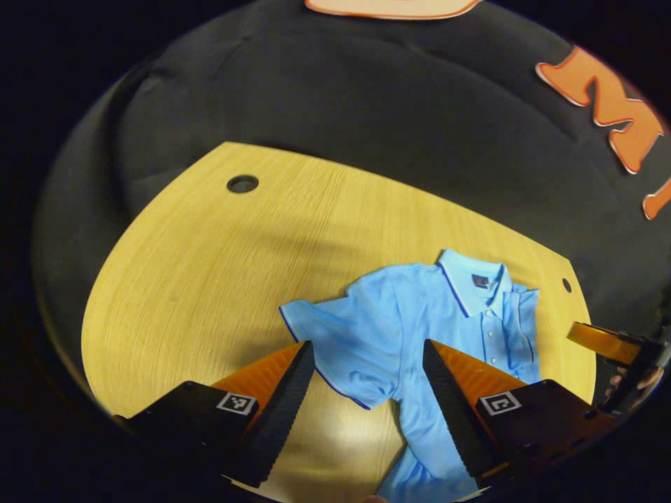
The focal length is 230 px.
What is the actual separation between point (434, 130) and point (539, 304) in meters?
0.417

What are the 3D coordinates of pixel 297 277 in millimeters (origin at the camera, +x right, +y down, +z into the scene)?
(-43, 33, 244)

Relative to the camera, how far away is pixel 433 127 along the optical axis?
290mm

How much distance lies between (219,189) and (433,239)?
356mm

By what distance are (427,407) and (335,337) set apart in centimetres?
13.3

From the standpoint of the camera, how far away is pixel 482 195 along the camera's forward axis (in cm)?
38.6

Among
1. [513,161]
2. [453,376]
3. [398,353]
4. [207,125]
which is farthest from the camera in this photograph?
[207,125]

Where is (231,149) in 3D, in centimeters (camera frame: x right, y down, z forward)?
(-22.1, -23.4, 38.1)

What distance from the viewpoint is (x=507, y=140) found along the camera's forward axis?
0.828 feet

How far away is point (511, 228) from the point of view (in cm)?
43.3

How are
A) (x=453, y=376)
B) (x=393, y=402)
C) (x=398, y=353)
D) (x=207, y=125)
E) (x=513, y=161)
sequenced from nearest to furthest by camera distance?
(x=453, y=376), (x=393, y=402), (x=398, y=353), (x=513, y=161), (x=207, y=125)

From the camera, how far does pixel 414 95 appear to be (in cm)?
24.7

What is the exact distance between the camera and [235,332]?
0.623 feet

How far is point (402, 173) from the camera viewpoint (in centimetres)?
39.9

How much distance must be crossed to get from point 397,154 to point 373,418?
0.446 metres

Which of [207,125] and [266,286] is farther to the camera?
[207,125]

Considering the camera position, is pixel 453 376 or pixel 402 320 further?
pixel 402 320

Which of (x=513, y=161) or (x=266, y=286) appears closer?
(x=266, y=286)

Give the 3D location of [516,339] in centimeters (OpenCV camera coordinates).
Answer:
(26.1, 15.0, 22.3)

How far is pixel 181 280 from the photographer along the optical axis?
0.209 metres

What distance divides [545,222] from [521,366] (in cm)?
42.8

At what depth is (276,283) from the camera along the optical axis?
0.234 m

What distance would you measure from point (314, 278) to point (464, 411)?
20.9cm
